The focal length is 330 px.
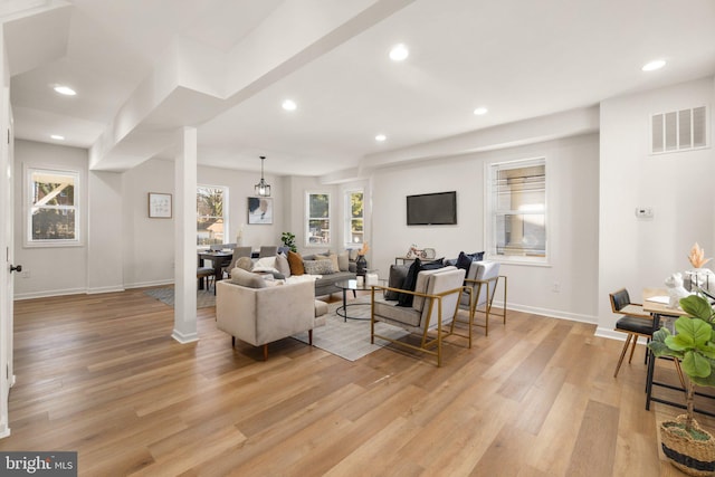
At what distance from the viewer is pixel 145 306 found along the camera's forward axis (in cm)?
515

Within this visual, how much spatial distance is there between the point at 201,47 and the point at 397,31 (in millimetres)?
1522

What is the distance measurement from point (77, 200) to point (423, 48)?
6.77 m

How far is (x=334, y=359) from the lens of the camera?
10.3 feet

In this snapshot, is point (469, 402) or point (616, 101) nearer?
point (469, 402)

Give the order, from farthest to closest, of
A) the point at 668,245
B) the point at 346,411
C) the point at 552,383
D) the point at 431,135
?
the point at 431,135 → the point at 668,245 → the point at 552,383 → the point at 346,411

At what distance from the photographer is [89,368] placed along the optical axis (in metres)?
2.93

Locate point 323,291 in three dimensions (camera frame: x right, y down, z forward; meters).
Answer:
(-0.55, 0.85, 5.30)

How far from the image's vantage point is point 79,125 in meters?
4.66

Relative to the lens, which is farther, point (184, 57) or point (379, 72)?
point (379, 72)

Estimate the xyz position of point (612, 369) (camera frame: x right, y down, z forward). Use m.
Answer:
(2.27, 1.16, 2.91)

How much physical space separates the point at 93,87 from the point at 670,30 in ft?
16.8

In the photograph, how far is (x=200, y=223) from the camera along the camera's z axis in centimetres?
742

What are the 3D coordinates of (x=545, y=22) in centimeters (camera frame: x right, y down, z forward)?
(132, -151, 229)

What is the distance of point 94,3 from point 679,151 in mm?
5156

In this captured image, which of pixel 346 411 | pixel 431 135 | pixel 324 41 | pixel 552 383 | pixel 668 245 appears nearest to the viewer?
pixel 324 41

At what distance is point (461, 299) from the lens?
3877mm

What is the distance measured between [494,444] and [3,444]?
113 inches

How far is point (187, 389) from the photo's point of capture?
2557 millimetres

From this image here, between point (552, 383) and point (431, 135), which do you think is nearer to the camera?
point (552, 383)

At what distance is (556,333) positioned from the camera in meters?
3.88

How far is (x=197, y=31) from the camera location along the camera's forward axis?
7.97 feet

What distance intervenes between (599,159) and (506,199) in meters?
1.32
